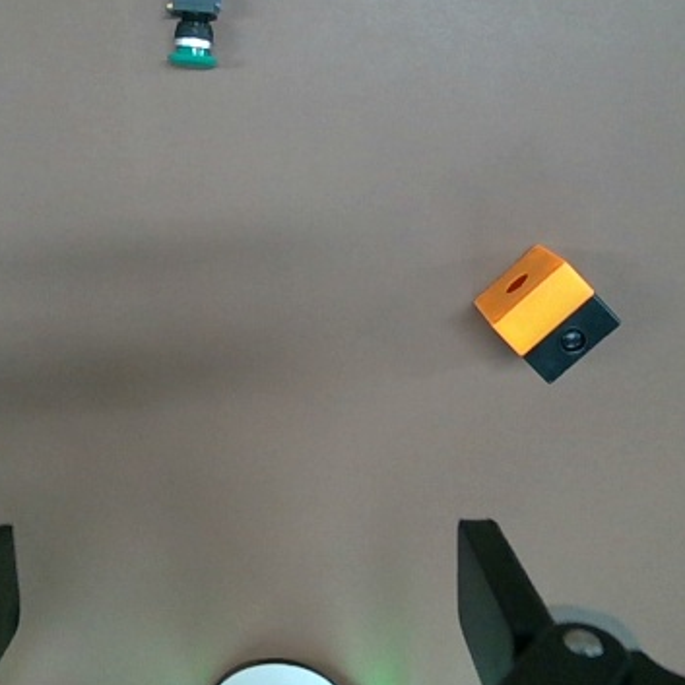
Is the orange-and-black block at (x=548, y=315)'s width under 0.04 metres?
no
